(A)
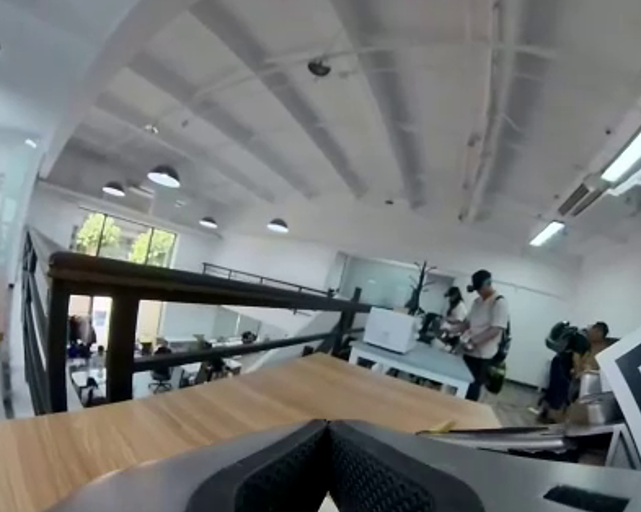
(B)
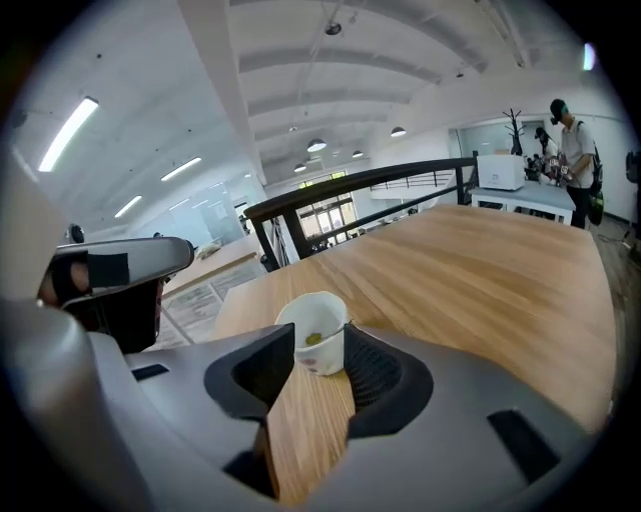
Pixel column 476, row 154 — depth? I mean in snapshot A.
299 centimetres
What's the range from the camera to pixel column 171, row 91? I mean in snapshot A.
316 centimetres
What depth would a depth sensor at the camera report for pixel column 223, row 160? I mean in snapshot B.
356 centimetres
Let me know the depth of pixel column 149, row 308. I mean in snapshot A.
534 centimetres
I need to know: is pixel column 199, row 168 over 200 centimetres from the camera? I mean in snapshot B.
Yep
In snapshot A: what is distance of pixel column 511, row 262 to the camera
455 centimetres
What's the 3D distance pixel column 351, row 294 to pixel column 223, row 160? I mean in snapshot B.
519 centimetres
